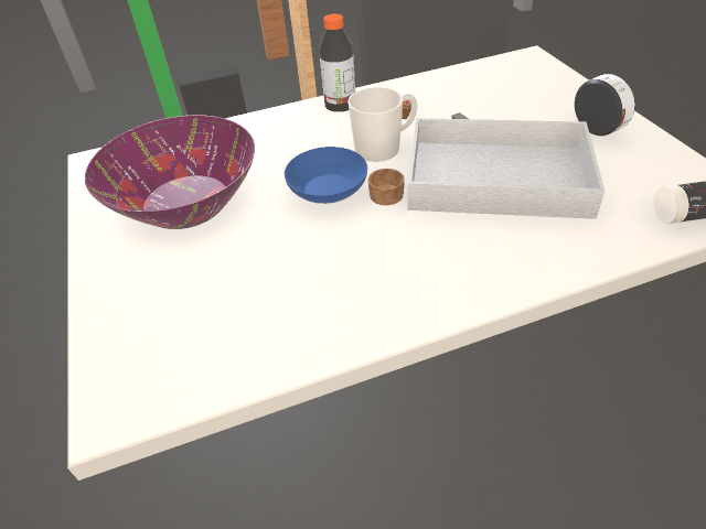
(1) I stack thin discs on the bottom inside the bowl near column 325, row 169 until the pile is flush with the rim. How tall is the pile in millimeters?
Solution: ~31 millimetres
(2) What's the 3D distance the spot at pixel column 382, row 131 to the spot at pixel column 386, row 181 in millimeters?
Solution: ~73 millimetres
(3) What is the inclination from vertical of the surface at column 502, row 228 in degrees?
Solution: ~90 deg
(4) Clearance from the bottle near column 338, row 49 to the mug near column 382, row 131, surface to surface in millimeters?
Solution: ~91 millimetres
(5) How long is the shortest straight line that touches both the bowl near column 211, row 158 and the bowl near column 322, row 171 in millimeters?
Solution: ~46 millimetres
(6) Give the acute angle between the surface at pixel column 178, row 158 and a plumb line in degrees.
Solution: ~39 deg
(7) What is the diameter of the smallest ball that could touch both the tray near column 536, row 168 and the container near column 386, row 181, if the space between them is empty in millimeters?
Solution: ~7 millimetres
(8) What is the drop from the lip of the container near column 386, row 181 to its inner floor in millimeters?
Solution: ~25 millimetres
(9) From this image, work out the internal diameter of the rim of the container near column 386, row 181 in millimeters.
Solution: ~45 millimetres
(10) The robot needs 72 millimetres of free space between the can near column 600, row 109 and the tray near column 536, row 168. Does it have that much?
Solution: No
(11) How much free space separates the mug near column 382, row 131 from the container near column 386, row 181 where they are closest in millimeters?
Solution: ~55 millimetres
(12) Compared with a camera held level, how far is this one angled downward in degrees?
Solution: ~45 deg
